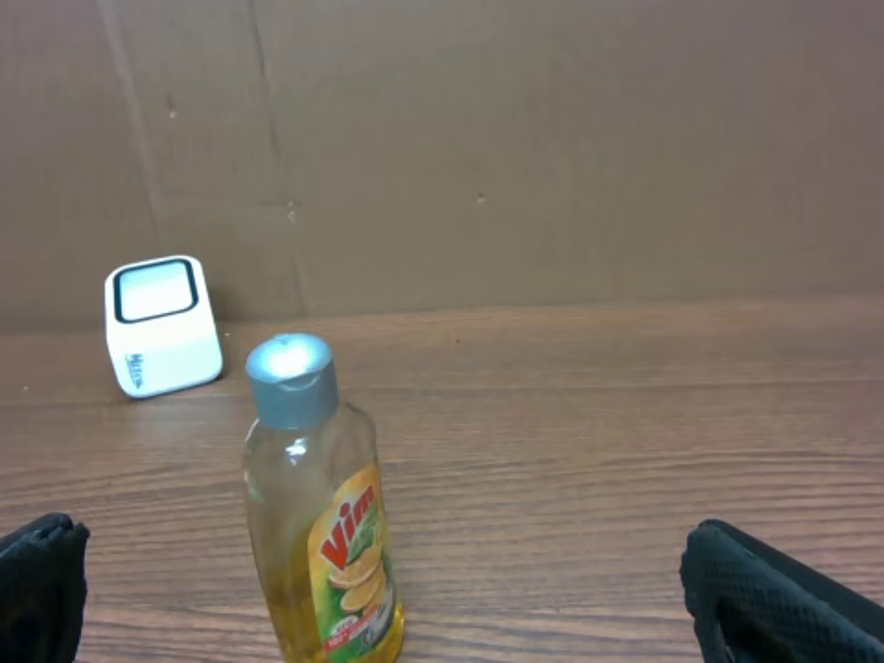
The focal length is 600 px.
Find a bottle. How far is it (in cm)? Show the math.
Position in the image: (308, 468)
Opposite edges: (248, 511), (379, 492)
Size in the image = sqrt((379 - 248)**2 + (511 - 492)**2) = 132 px
Physical size ~ 5.2 cm
Depth = focal length * physical size / size in the image = 600 * 5.2 / 132 = 23.6 cm
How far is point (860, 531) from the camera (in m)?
0.319
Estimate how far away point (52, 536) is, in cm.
8.6
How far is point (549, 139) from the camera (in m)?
0.551
